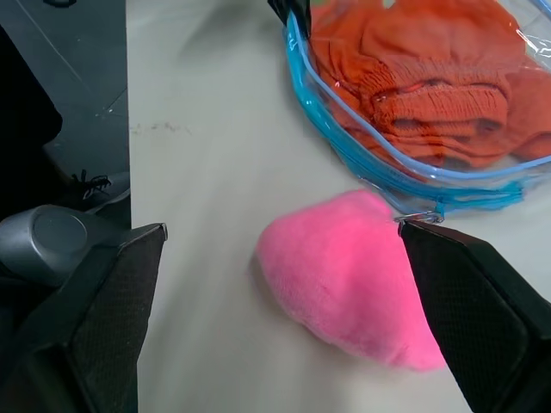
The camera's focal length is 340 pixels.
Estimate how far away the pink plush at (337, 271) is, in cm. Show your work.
Physical size ~ 7.5 cm
Edges: (315, 205), (367, 356)
Apparent size = sqrt((367 - 315)**2 + (356 - 205)**2) = 160 px
Depth = focal length * physical size / apparent size = 340 * 7.5 / 160 = 15.9 cm
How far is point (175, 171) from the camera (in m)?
0.24
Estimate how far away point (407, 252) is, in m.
0.10
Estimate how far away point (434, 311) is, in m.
0.08
